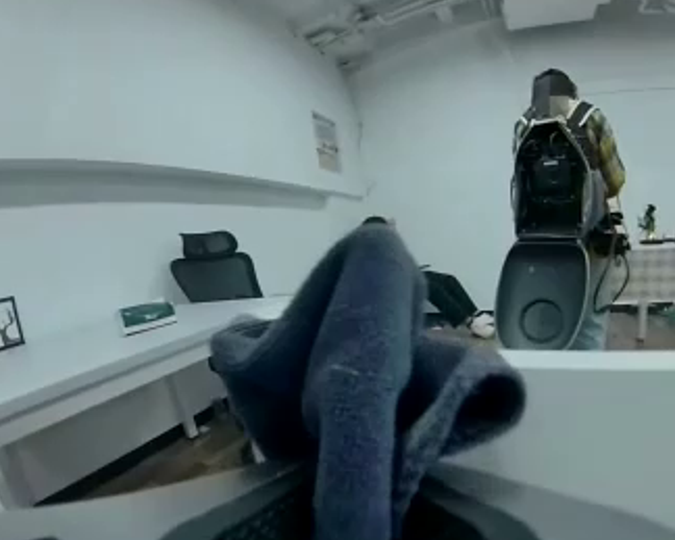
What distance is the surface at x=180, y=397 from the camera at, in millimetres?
The camera is 1577 millimetres from the surface at x=180, y=397.
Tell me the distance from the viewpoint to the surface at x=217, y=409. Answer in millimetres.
It's roughly 1777 millimetres from the lens.
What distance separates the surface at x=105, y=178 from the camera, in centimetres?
Looks like 136.8 centimetres.
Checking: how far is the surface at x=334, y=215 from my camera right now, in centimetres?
Its depth is about 314.3 centimetres.
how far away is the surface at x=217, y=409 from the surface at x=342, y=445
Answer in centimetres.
Roughly 204.0 centimetres.
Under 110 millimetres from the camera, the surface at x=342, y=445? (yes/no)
yes
